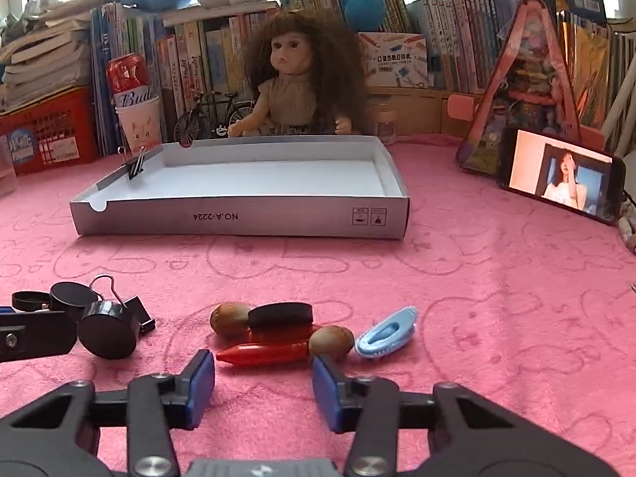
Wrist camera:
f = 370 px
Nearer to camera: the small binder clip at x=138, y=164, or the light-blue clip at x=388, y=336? the light-blue clip
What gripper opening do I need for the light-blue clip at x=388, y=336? 0.017m
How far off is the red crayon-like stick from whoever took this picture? 0.181m
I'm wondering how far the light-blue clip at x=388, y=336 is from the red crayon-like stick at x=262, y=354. 0.065m
